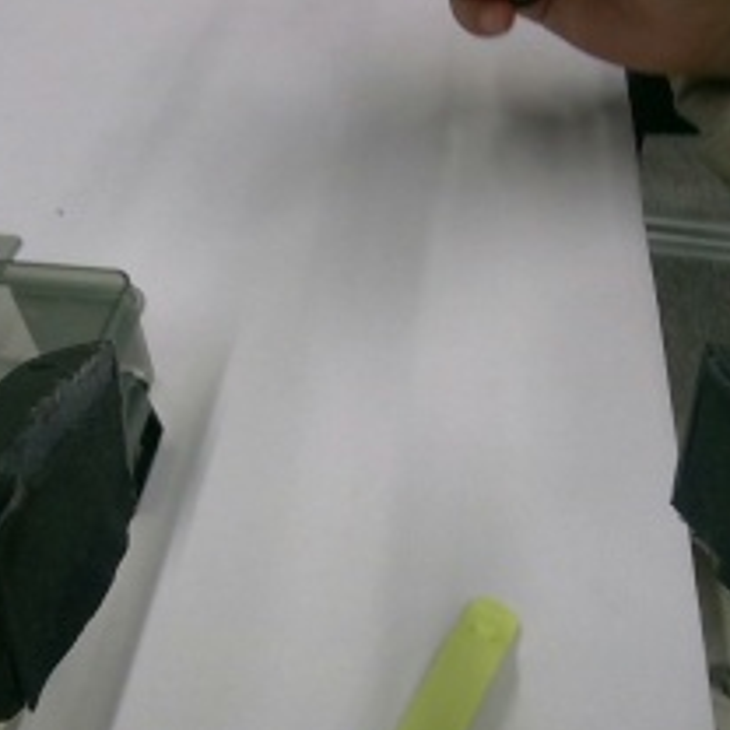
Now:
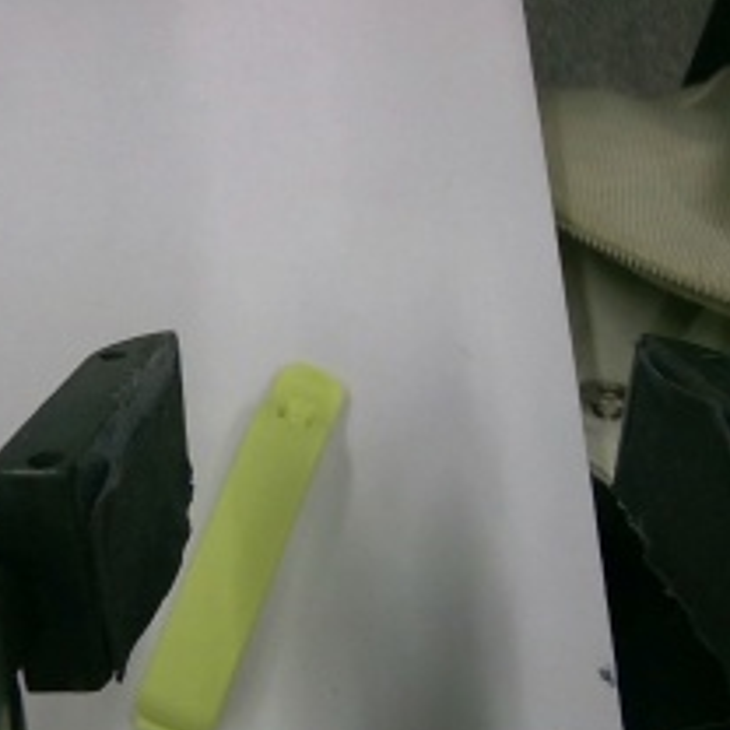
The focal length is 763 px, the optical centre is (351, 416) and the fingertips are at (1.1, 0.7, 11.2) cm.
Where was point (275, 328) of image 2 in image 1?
[470, 569]
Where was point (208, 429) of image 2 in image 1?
[414, 638]
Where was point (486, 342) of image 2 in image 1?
[628, 595]
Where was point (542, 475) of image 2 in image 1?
[668, 696]
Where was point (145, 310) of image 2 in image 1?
[377, 546]
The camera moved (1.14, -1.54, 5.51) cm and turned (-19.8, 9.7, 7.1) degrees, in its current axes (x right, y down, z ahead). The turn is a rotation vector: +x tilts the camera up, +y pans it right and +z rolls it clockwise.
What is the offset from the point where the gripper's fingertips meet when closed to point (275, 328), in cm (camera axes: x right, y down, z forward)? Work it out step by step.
Match in image 1: (470, 569)
Lens distortion: small
Corrected for the turn = (470, 569) rotated by (19.8, -9.7, -7.1) degrees = (340, 295)
Disparity in x = 340 - 275 = 65 px
Pixels from centre = 340 - 351 = -11 px
Depth = (focal length * move right - pixels from centre * move ahead) / disparity = (763 * 1.14 - (-11) * 5.51) / 65 = (869.82 - (-60.61)) / 65 = 930.43 / 65 = 14.3 cm
Right of the camera = (x - centre x) * depth / focal length = (275 - 351) * 14.3 / 763 = -1.4 cm
Down from the camera = (y - centre y) * depth / focal length = (328 - 416) * 14.3 / 763 = -1.6 cm
Offset = (right, down, depth) - fingertips = (-1.4, -1.6, 14.3) - (1.1, 0.7, 11.2) = (-2.5, -2.3, 3.1) cm
Would closing now pinch that exact spot? no
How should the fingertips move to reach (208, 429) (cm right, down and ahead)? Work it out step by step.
Match in image 1: (414, 638)
Lens distortion: small
Corrected for the turn = (414, 638) rotated by (19.8, -9.7, -7.1) degrees = (293, 367)
Disparity in x = 293 - 208 = 85 px
Pixels from centre = 293 - 351 = -58 px
Depth = (focal length * move right - pixels from centre * move ahead) / disparity = (763 * 1.14 - (-58) * 5.51) / 85 = (869.82 - (-319.58)) / 85 = 1189.4 / 85 = 14.0 cm
Right of the camera = (x - centre x) * depth / focal length = (208 - 351) * 14.0 / 763 = -2.6 cm
Down from the camera = (y - centre y) * depth / focal length = (429 - 416) * 14.0 / 763 = 0.2 cm
Offset = (right, down, depth) - fingertips = (-2.6, 0.2, 14.0) - (1.1, 0.7, 11.2) = (-3.7, -0.5, 2.8) cm
Would closing now pinch that exact spot? no
